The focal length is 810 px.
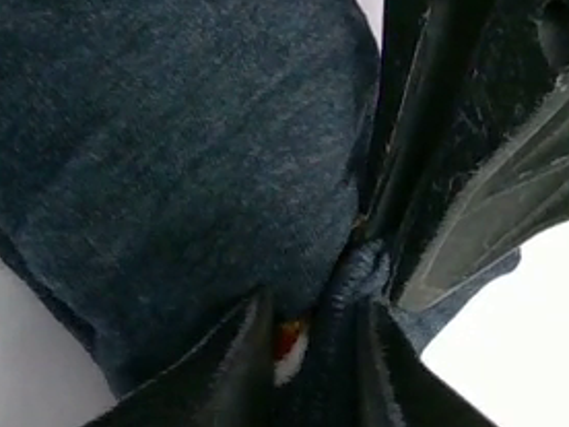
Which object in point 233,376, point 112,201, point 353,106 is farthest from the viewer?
point 353,106

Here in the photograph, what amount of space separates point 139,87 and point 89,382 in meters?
0.049

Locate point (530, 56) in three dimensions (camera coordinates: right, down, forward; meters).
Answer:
(0.030, -0.019, 0.096)

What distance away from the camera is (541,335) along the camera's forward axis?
229 mm

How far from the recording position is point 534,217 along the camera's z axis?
0.142 m

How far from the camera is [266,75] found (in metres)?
0.142

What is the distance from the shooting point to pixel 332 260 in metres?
0.147

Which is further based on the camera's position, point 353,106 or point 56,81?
point 353,106

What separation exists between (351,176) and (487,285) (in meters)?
0.075

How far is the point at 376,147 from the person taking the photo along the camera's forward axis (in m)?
0.139

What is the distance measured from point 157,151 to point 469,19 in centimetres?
5.3

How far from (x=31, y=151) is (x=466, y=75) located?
0.064 m

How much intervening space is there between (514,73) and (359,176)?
55mm

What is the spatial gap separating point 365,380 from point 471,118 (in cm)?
3.9

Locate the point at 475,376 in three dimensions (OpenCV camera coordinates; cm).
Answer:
(5.0, 4.3, 20.9)

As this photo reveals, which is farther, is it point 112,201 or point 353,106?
point 353,106

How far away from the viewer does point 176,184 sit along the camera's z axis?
0.131m

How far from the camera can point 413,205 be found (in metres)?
0.136

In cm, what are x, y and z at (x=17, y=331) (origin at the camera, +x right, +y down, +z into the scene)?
(-4.1, 1.8, 12.7)

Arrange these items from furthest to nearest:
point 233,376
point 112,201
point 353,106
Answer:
point 353,106 → point 112,201 → point 233,376

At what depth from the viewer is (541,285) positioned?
22.6cm

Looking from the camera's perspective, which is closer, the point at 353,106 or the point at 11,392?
the point at 11,392

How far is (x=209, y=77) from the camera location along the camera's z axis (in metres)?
0.136
